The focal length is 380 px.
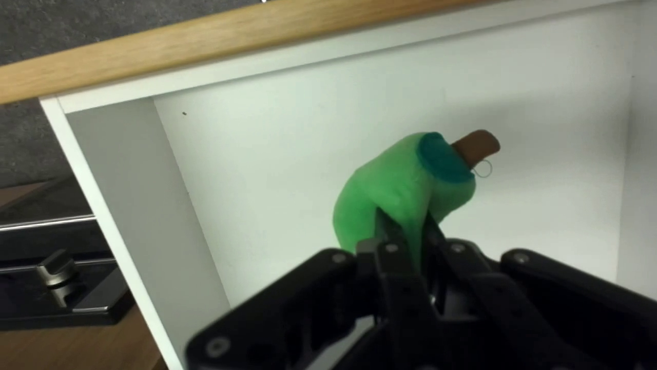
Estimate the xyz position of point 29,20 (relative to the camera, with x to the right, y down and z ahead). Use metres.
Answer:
(-0.859, -0.473, 1.076)

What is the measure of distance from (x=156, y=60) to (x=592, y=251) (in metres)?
0.354

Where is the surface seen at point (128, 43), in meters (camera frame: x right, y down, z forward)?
(-0.097, -0.069, 0.182)

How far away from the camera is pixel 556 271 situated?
113 millimetres

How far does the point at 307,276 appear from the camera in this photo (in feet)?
0.362

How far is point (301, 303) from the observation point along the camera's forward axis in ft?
0.328

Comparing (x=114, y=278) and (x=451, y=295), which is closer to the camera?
(x=451, y=295)

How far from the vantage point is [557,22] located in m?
0.260

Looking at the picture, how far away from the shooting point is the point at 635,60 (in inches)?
10.26

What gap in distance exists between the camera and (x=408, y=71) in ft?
0.943

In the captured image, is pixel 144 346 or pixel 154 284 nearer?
pixel 154 284

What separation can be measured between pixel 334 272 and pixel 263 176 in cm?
23.8

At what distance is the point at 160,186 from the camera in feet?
1.051

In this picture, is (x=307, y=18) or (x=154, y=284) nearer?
(x=307, y=18)

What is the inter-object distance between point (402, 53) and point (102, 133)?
0.223 meters

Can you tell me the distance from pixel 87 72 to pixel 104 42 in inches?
0.77

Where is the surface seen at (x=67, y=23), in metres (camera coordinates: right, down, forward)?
(-0.739, -0.456, 1.061)

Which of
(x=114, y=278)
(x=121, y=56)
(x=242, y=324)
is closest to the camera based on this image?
(x=242, y=324)

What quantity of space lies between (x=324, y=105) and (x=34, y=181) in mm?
1421

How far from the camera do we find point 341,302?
121 mm

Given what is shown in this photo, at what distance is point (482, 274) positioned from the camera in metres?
0.105

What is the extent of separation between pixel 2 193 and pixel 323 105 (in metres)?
1.233

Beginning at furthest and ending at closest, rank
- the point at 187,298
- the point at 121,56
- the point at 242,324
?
the point at 187,298, the point at 121,56, the point at 242,324
